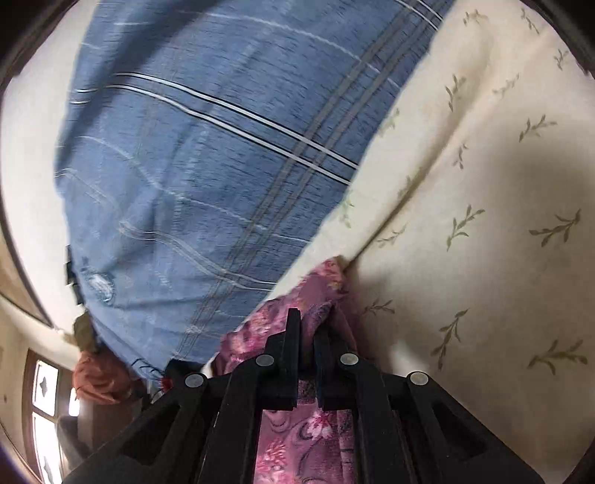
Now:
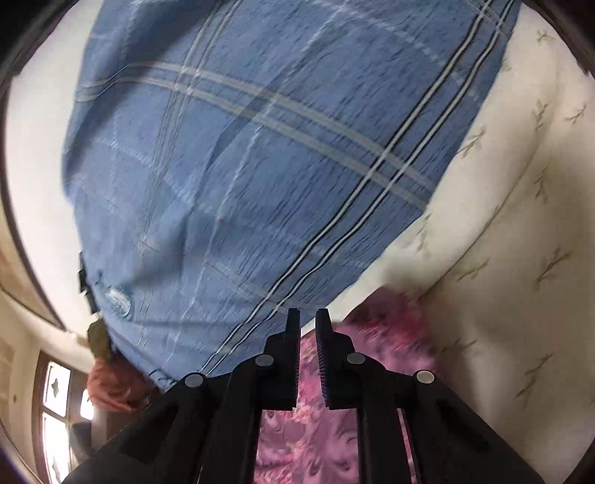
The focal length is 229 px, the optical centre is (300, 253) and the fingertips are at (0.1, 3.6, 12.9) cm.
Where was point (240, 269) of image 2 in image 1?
[200, 247]
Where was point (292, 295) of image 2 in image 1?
[245, 270]
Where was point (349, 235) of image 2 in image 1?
[286, 212]
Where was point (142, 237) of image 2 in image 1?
[121, 222]
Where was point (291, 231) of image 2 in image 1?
[237, 210]
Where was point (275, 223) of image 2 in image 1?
[224, 204]
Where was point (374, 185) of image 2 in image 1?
[300, 168]
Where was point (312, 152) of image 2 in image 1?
[248, 142]
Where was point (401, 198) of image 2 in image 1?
[326, 177]
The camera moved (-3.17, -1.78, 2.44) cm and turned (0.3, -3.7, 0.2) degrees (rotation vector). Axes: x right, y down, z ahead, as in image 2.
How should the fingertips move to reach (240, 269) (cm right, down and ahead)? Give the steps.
Match in image 1: (200, 247)
Lens distortion: too large to triangulate
Depth by eye ~ 18.1 cm
Right of the camera = (x - centre x) * depth / focal length = (240 - 300) * 18.1 / 229 = -4.7 cm
Down from the camera = (y - centre y) * depth / focal length = (269 - 253) * 18.1 / 229 = 1.3 cm
From the fingertips = (right, down, depth) - fingertips = (-4.7, 1.3, 18.1) - (0.1, 3.6, 12.9) = (-4.8, -2.3, 5.2) cm
Between the fingers? no
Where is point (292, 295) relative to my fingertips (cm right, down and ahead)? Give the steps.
Match in image 1: (245, 270)
Lens distortion: small
With the camera's turn undone = (245, 270) rotated by (-0.3, 3.7, -0.2) degrees = (260, 271)
Parallax in x = 260 - 292 = -32 px
Pixels from centre = 260 - 300 = -40 px
Depth = (focal length * move right - pixels from centre * move ahead) / parallax = (229 * (-3.17) - (-40) * 2.44) / (-32) = (-725.93 - (-97.6)) / (-32) = -628.33 / (-32) = 19.6 cm
Right of the camera = (x - centre x) * depth / focal length = (292 - 300) * 19.6 / 229 = -0.7 cm
Down from the camera = (y - centre y) * depth / focal length = (295 - 253) * 19.6 / 229 = 3.6 cm
From the fingertips = (right, down, depth) - fingertips = (-0.7, 3.6, 19.6) - (0.1, 3.6, 12.9) = (-0.8, 0.0, 6.7) cm
Between the fingers? no
